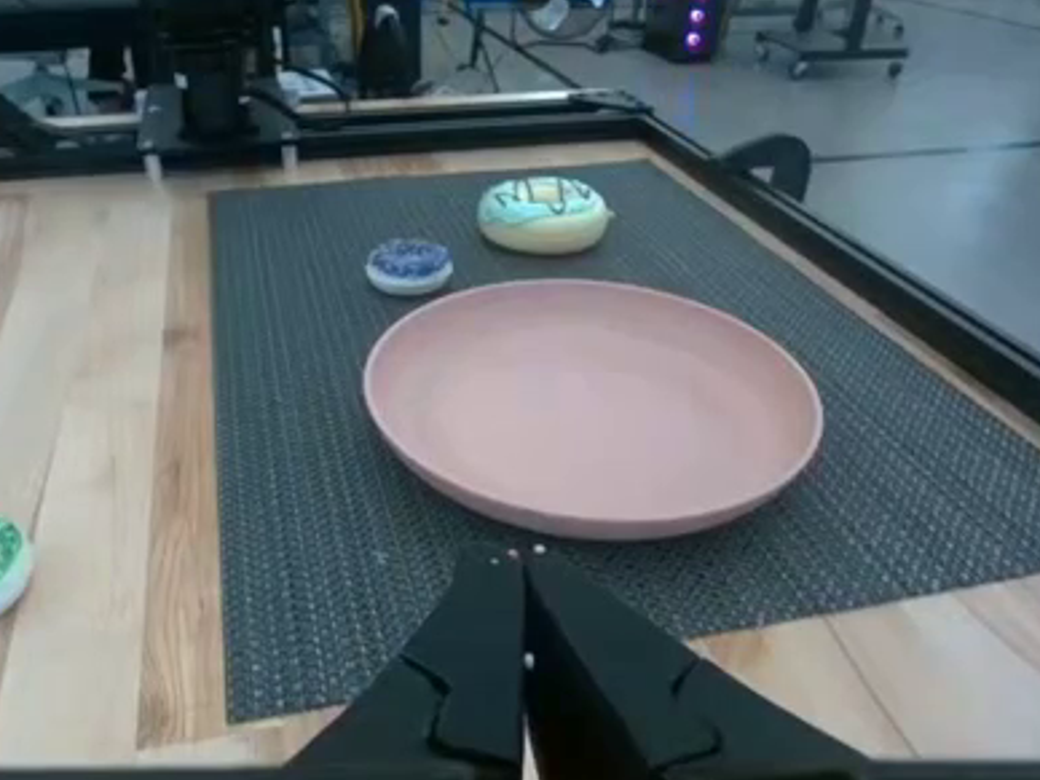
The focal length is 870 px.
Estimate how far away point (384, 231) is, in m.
0.587
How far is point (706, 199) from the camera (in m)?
0.641
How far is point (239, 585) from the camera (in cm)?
31.5
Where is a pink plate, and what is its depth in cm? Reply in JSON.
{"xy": [588, 403], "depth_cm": 40.5}
